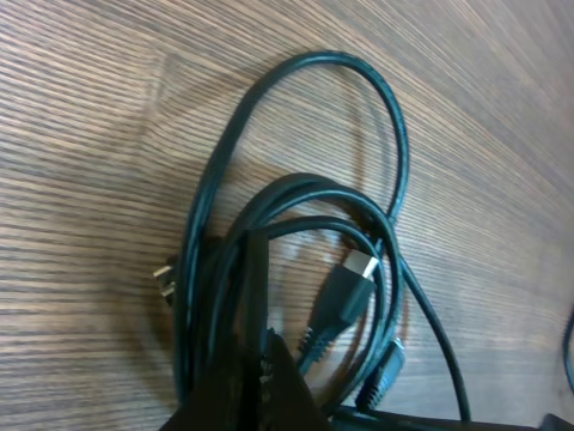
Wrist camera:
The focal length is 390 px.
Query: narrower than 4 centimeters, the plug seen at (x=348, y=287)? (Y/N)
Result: Y
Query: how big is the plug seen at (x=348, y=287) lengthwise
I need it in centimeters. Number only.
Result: 5.5
